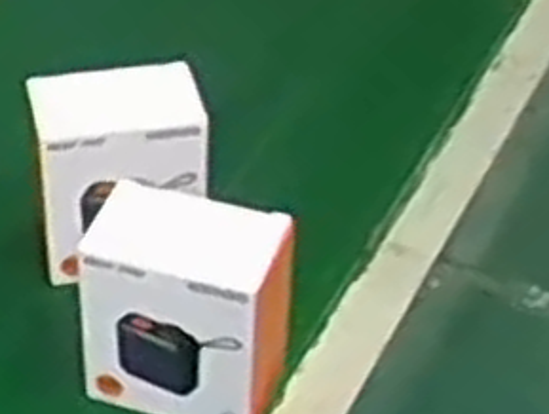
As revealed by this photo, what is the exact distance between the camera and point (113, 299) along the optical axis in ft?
2.329

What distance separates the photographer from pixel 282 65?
148.6 centimetres

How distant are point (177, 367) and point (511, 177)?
311 mm

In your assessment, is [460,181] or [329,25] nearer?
[460,181]

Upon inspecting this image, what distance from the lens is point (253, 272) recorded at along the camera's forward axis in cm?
68.6

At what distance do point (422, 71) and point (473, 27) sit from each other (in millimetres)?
96

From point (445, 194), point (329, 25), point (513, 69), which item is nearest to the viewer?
point (445, 194)

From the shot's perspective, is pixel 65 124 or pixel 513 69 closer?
pixel 65 124

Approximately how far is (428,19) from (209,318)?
72.1cm

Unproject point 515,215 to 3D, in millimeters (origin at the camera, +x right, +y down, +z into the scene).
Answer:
(156, 6, 902)

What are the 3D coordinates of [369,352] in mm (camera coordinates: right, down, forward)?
(54, 83, 785)

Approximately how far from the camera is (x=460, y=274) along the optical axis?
2.755 feet

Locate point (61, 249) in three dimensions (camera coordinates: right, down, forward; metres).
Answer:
(-0.128, 0.026, 0.820)

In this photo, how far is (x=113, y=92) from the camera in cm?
79.2

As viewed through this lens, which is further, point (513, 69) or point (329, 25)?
point (329, 25)

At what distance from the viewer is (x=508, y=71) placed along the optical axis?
1.015 meters

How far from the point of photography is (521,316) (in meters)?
0.807

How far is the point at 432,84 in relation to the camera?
4.735 ft

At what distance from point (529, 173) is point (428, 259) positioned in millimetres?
134

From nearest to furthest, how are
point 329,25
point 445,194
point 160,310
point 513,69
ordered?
1. point 160,310
2. point 445,194
3. point 513,69
4. point 329,25

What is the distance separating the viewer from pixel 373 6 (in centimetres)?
136.5

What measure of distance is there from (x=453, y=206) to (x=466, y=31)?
50.3 cm

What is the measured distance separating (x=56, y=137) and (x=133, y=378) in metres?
0.145
